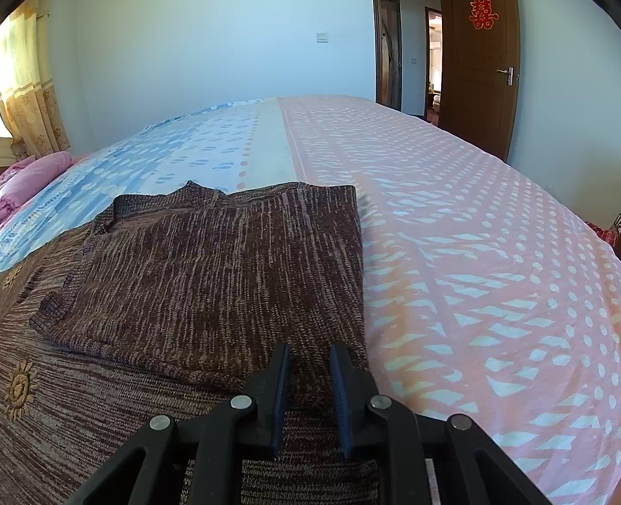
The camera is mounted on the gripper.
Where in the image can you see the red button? no red button in this image
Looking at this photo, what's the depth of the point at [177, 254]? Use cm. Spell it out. eighteen centimetres
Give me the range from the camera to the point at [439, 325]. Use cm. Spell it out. thirteen centimetres
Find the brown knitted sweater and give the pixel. [200, 295]
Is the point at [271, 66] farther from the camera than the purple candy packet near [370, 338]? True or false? not found
